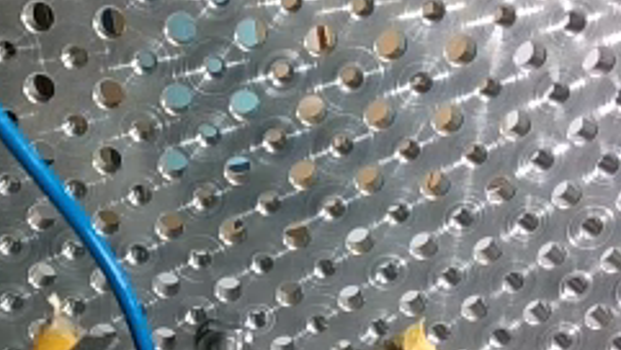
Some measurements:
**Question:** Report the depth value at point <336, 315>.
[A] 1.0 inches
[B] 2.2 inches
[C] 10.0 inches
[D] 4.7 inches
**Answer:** C

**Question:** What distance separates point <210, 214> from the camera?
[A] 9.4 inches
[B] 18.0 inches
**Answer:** A

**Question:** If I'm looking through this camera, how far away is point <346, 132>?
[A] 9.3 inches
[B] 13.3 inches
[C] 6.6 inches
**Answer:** A

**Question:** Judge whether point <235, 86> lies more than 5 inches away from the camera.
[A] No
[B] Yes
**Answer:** B

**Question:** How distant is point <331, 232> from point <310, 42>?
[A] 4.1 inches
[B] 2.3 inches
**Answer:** B

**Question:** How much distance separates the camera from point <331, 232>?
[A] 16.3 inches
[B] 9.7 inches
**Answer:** B

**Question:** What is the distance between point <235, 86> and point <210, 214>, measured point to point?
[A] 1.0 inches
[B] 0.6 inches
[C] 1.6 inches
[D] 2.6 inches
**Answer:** C

